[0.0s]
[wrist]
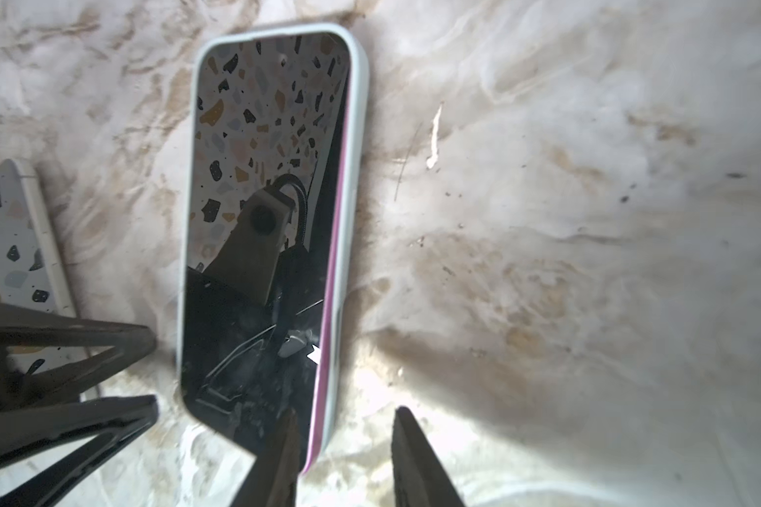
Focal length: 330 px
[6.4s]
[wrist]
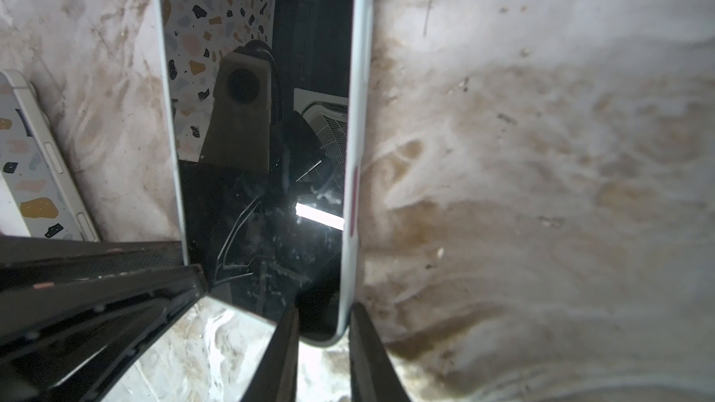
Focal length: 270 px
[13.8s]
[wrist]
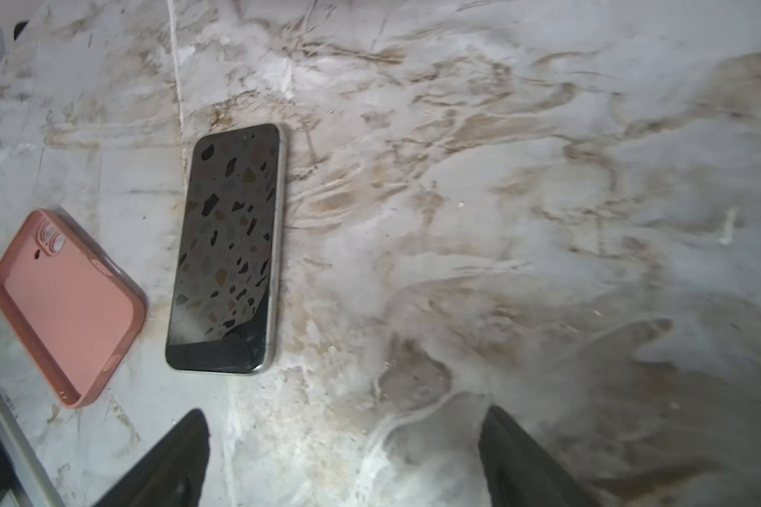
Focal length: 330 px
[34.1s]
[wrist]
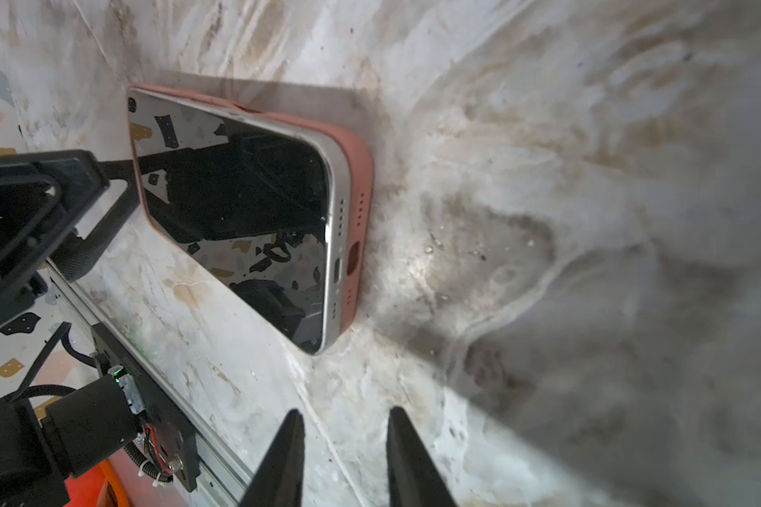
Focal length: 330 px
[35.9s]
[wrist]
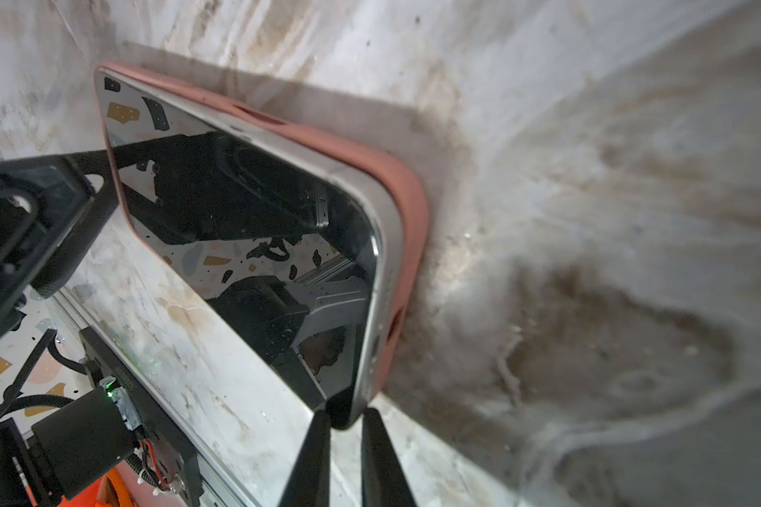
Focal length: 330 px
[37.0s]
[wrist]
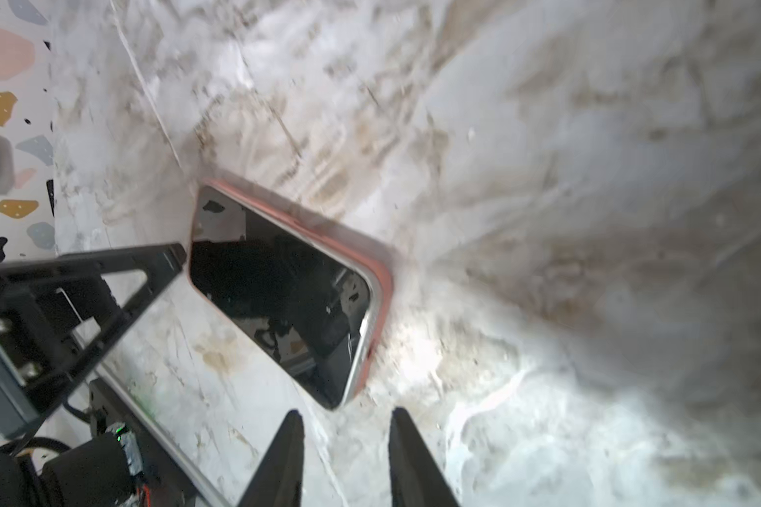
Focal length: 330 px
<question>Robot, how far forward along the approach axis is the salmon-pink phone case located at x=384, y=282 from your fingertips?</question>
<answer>Around 65 mm forward.</answer>
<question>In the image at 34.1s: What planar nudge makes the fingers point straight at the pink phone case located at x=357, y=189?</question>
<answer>Slide 4 mm to the right and 56 mm up.</answer>
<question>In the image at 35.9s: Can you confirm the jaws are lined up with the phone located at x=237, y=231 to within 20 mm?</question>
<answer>No</answer>
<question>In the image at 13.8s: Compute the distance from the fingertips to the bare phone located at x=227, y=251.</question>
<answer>I estimate 139 mm.</answer>
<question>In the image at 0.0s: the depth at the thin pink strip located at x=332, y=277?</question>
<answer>Its depth is about 116 mm.</answer>
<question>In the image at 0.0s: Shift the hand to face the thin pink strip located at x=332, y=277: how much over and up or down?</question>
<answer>4 mm to the left and 23 mm up, then it's aligned.</answer>
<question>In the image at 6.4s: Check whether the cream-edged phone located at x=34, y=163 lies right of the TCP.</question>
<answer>No</answer>
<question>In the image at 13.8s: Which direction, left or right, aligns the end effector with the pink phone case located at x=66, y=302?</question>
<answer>I'd say left.</answer>
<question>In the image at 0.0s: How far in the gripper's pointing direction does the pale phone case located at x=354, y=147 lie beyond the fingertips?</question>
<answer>Something like 50 mm.</answer>
